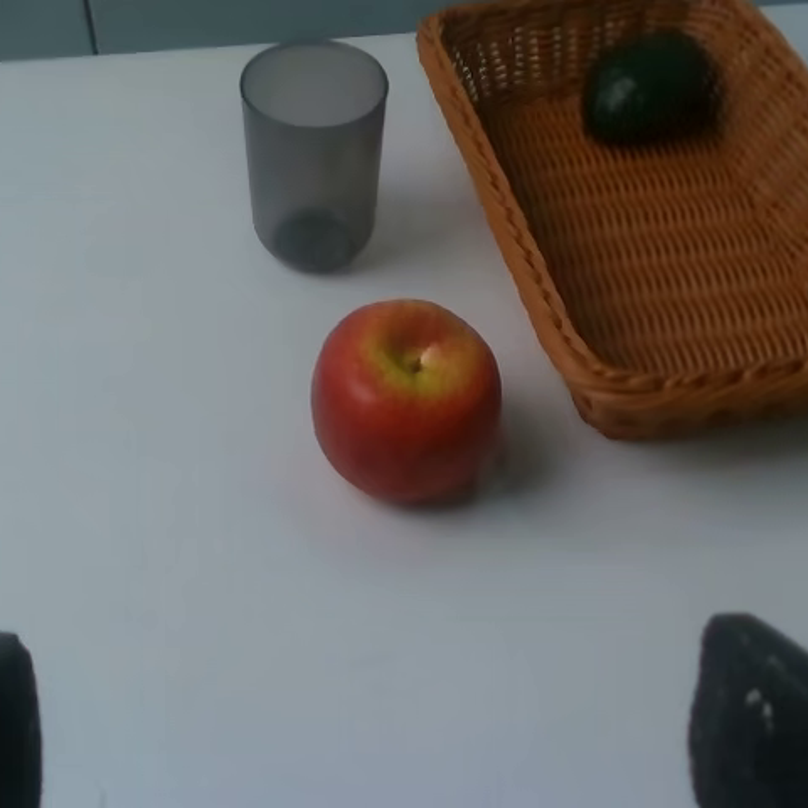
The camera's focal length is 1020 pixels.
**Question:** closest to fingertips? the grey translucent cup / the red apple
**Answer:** the red apple

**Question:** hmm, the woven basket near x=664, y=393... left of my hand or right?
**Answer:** right

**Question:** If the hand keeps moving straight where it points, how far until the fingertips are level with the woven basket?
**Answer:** 259mm

